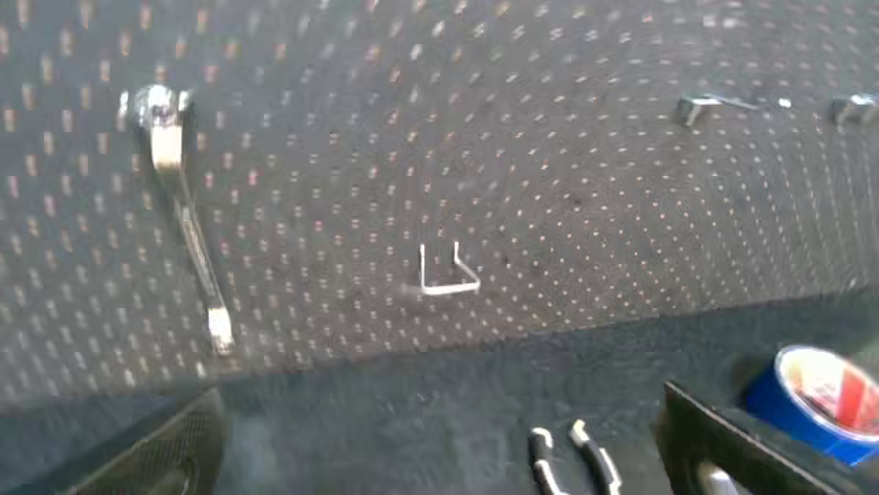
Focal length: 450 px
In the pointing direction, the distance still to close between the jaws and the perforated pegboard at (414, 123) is 22.7 cm.
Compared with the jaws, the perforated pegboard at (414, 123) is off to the left.
